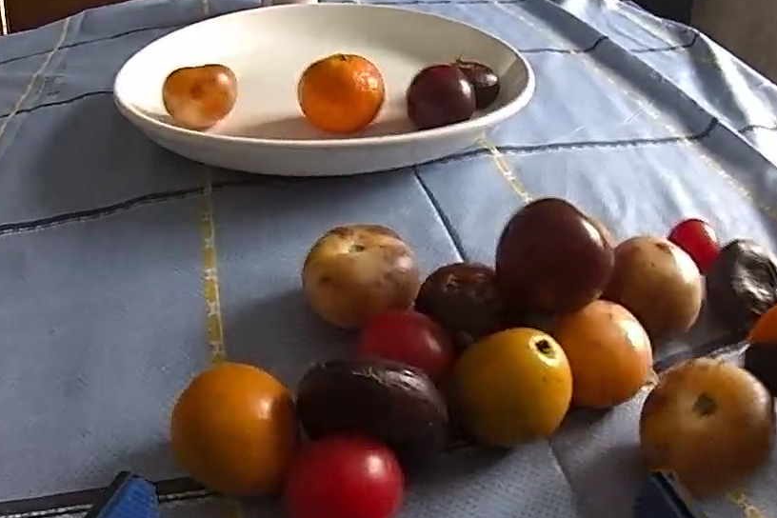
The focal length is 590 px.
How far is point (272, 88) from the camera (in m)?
0.367
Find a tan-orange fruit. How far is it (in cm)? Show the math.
Pixel: (606, 344)
Edges: (590, 303), (620, 402)
Size in pixels = sqrt((620 - 590)^2 + (402 - 303)^2) = 103 px
Physical size ≈ 3.5 cm
Depth = focal length * physical size / size in pixels = 590 * 3.5 / 103 = 20.0 cm
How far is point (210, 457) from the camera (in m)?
0.147
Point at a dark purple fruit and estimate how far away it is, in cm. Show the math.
Pixel: (553, 253)
Edges: (555, 198), (555, 315)
Size in pixels = 315 - 198 = 117 px
Physical size ≈ 3.9 cm
Depth = focal length * physical size / size in pixels = 590 * 3.9 / 117 = 19.7 cm
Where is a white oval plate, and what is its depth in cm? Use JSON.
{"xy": [268, 47], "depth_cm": 40.2}
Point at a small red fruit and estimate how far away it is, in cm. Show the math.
Pixel: (342, 494)
Edges: (284, 492), (403, 492)
Size in pixels = 403 - 284 = 119 px
Physical size ≈ 3.2 cm
Depth = focal length * physical size / size in pixels = 590 * 3.2 / 119 = 15.9 cm
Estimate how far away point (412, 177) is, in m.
0.296
